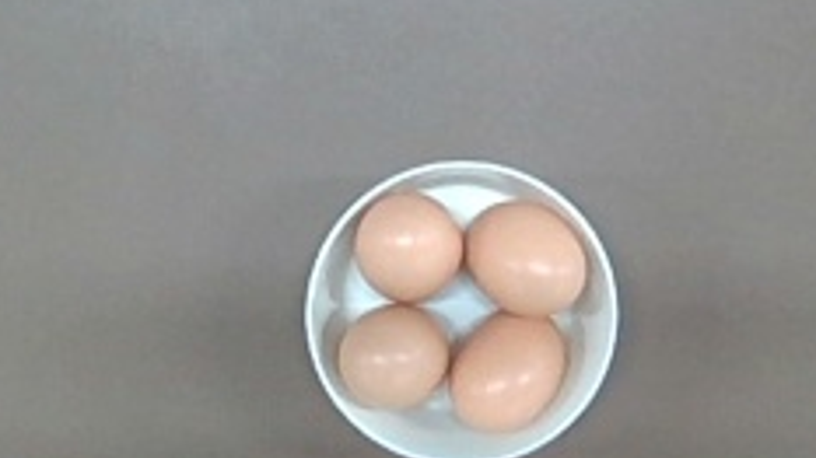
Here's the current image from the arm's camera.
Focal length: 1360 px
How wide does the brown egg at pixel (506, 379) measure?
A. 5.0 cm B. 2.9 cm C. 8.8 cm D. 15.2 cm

A

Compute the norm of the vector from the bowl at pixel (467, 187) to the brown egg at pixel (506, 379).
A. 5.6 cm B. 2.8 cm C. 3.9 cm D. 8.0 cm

D

